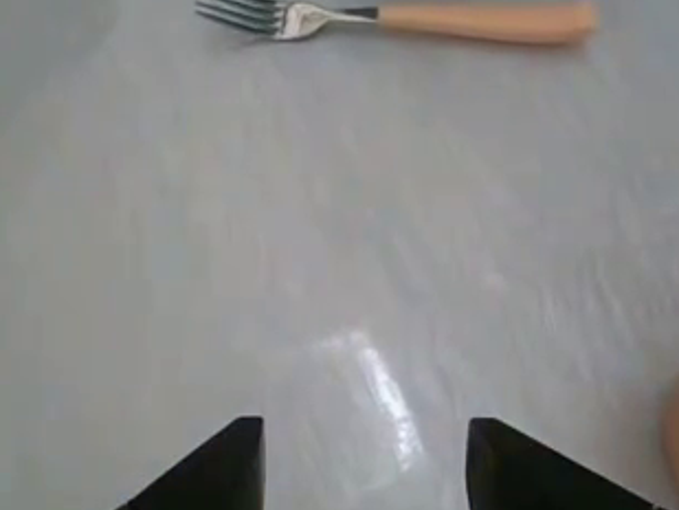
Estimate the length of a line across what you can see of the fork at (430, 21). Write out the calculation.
Real size ≈ 20.8 cm
Edges: (195, 8), (590, 31)
Size in pixels = √((590 − 195)² + (31 − 8)²) = 396 px
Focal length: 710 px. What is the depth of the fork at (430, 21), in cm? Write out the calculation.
Depth = focal length × real size / size in pixels = 710 × 20.8 / 396 = 37.3 cm
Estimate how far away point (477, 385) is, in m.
0.32
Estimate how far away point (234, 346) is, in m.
0.32
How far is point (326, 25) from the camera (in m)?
0.38
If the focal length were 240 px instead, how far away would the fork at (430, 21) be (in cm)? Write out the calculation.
Depth = focal length × real size / size in pixels = 240 × 20.8 / 396 = 12.6 cm
